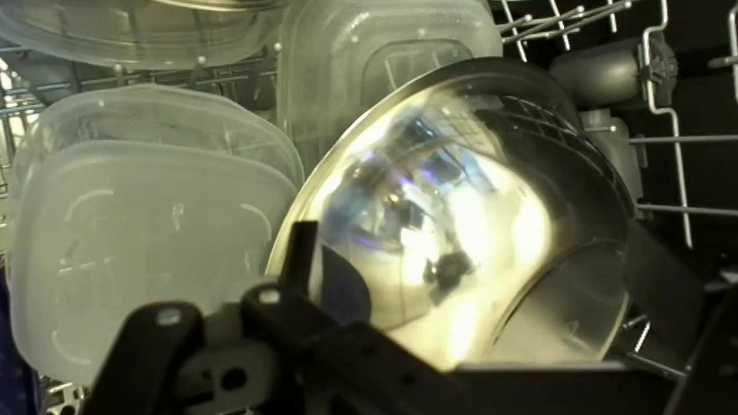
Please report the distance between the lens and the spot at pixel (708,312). 12.3cm
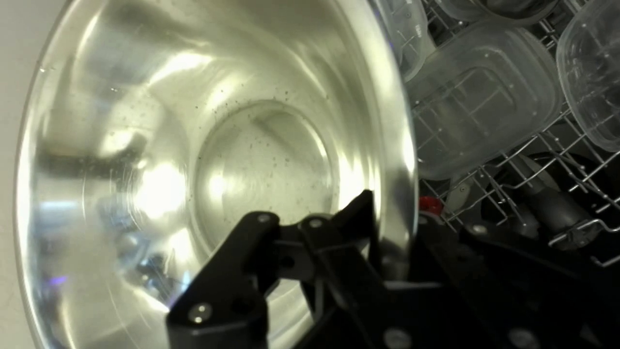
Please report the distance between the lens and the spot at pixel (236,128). 23.3cm
